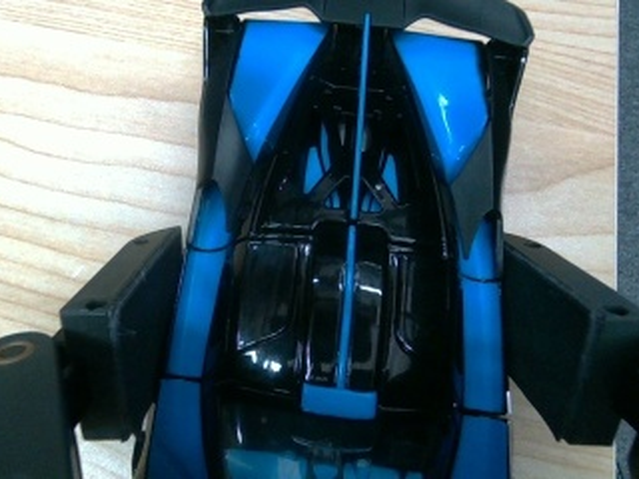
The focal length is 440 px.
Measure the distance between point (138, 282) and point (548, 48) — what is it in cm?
13.3

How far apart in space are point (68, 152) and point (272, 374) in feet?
0.28

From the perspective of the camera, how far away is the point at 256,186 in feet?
0.27

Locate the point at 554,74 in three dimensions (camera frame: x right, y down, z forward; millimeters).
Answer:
(68, -48, 131)

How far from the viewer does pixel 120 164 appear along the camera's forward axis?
11.3 centimetres

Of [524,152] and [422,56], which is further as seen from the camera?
[524,152]

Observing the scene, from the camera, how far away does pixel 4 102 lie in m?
0.12

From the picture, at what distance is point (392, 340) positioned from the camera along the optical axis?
0.08 meters

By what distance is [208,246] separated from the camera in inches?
3.12

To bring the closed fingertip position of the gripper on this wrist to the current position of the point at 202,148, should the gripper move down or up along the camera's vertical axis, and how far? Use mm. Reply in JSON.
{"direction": "up", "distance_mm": 24}

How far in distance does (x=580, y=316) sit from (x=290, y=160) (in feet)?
0.18

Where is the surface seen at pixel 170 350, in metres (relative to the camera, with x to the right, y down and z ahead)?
(-0.026, 0.020, 0.075)

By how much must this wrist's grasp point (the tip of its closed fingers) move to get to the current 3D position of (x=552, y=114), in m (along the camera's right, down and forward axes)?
(0.065, -0.041, 0.014)

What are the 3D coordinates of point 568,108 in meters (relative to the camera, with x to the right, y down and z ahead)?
(0.070, -0.037, 0.128)

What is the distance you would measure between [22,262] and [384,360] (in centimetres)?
9.2

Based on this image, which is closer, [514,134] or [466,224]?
[466,224]

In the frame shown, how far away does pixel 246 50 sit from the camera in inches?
3.29

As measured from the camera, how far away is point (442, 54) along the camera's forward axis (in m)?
0.09

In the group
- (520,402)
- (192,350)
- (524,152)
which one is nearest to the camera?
(192,350)

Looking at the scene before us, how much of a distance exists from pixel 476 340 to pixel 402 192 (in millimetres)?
30

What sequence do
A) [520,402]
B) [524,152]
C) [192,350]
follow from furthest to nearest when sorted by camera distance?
[524,152], [520,402], [192,350]

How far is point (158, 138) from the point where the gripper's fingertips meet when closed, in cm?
5.6

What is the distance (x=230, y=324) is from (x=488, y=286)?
47 mm

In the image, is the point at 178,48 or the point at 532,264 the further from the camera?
the point at 178,48

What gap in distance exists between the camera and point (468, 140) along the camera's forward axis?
0.08m

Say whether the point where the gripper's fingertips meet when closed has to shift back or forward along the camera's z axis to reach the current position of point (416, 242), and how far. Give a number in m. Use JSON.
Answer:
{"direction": "back", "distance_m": 0.030}

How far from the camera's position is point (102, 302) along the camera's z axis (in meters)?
0.06
